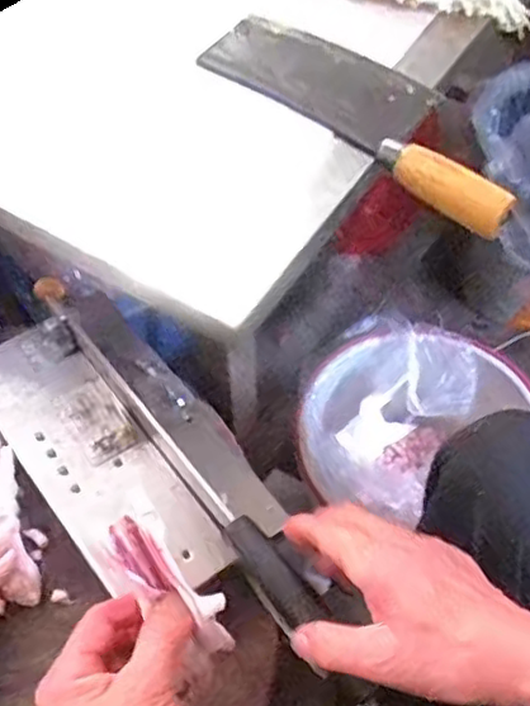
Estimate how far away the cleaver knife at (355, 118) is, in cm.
52.3
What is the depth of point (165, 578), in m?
0.379
